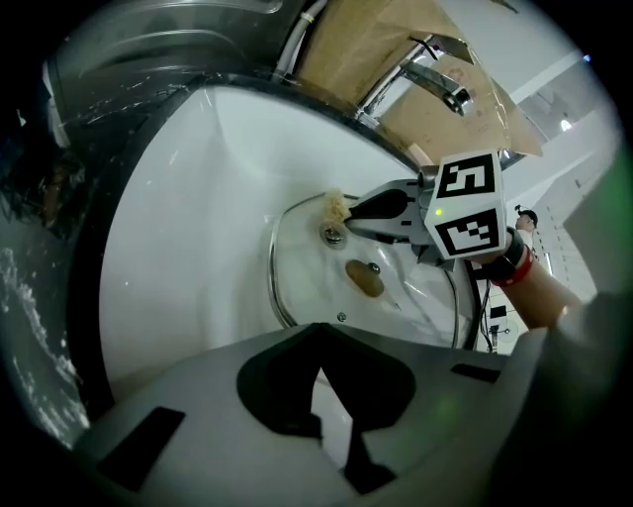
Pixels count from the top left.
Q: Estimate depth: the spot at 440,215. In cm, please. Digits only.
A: 10.0
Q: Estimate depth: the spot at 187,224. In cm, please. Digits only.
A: 8.2
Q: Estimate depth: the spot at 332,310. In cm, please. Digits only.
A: 18.5
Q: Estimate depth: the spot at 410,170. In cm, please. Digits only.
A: 25.5
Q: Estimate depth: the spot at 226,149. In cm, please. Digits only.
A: 14.3
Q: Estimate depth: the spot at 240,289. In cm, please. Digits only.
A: 11.8
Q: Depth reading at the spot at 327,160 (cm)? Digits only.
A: 20.9
